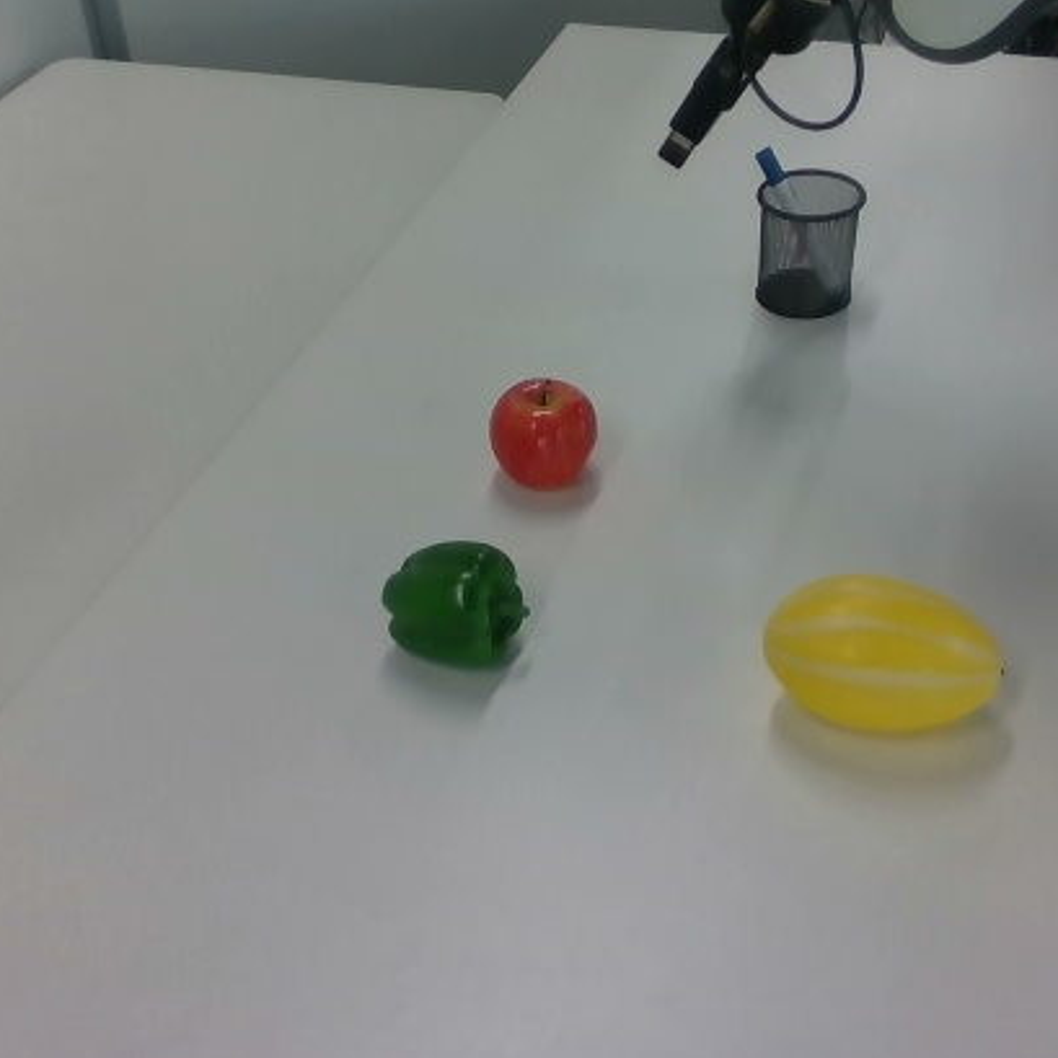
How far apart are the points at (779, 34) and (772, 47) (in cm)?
1.2
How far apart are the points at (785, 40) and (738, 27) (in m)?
0.034
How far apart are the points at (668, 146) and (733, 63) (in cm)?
8.5
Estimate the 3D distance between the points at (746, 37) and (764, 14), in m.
0.024
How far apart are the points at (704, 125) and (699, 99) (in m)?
0.020
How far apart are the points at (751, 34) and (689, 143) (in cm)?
9.6
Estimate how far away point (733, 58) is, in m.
1.135
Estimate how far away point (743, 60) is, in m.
1.133
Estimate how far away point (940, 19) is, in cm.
94.7
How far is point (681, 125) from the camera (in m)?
1.150
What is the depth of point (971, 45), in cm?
95.6
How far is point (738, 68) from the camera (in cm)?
113.6
